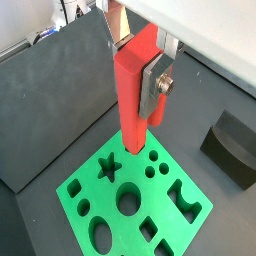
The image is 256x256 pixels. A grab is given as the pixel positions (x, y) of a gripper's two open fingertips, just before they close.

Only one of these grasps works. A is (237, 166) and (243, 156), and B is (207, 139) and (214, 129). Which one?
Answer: B

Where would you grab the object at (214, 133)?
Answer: [[205, 144], [220, 127]]

